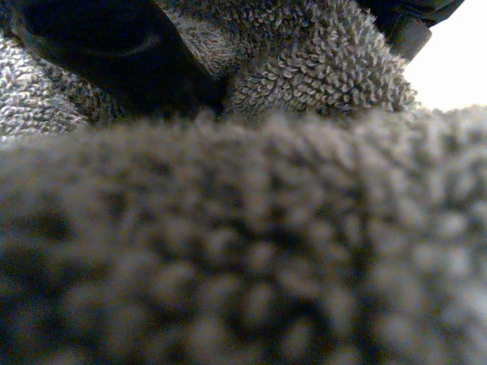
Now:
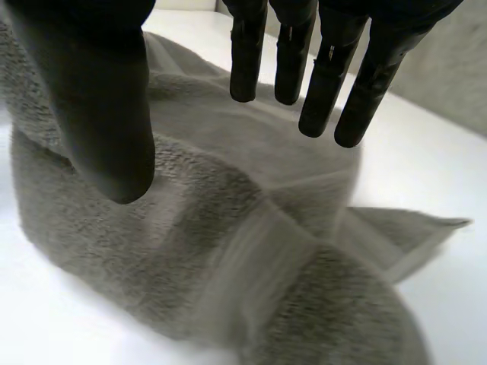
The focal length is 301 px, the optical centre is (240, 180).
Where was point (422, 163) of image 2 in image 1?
out of view
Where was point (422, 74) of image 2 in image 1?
out of view
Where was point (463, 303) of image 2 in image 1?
out of view
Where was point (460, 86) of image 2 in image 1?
out of view
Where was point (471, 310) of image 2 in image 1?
out of view
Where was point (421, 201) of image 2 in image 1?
out of view
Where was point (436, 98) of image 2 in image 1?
out of view
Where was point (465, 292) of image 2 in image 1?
out of view
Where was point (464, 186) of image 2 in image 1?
out of view
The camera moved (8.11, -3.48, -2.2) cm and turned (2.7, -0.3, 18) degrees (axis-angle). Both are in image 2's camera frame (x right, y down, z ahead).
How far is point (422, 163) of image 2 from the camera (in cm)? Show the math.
In image 1: out of view, so can't triangulate
Depth: about 42.0 cm
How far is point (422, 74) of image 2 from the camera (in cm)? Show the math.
In image 1: out of view, so can't triangulate
Depth: about 57.9 cm
